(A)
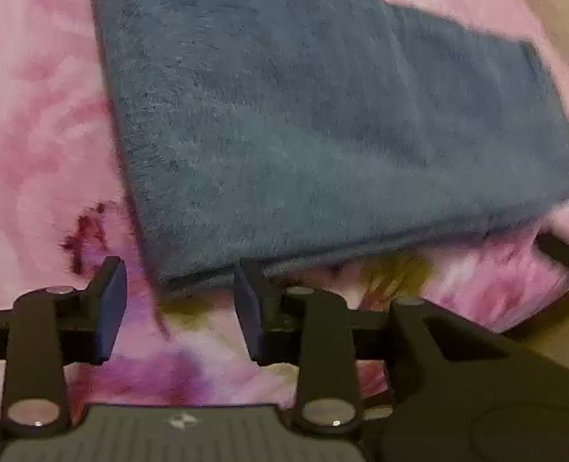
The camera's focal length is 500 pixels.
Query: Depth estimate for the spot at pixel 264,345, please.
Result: 10cm.
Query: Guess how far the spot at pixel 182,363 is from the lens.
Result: 20cm.
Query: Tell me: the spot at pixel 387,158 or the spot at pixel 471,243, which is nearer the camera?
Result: The spot at pixel 387,158.
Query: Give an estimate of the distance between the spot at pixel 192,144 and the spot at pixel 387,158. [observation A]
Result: 14cm.
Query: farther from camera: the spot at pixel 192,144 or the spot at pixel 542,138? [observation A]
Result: The spot at pixel 542,138.
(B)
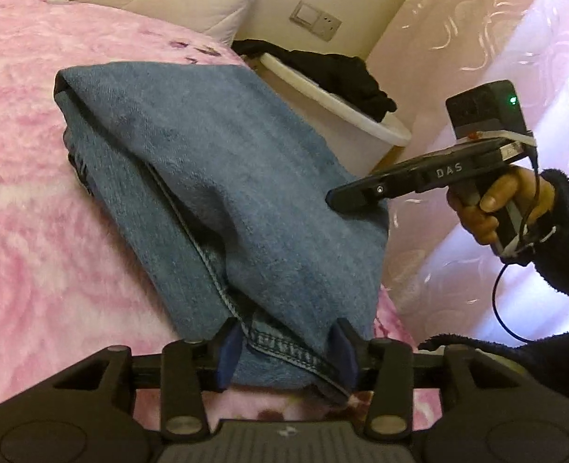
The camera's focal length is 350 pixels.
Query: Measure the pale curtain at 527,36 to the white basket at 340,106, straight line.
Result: 50cm.
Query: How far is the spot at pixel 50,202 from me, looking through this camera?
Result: 20cm.
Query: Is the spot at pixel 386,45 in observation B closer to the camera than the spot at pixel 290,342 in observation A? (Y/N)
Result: N.
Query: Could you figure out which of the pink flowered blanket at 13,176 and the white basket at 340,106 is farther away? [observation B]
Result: The white basket.
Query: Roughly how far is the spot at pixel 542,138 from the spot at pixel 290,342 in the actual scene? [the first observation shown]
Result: 42cm.
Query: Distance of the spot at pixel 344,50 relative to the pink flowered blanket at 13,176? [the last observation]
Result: 106cm.
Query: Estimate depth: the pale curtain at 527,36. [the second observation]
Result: 57cm.
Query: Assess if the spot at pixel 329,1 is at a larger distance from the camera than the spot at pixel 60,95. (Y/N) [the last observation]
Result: Y.
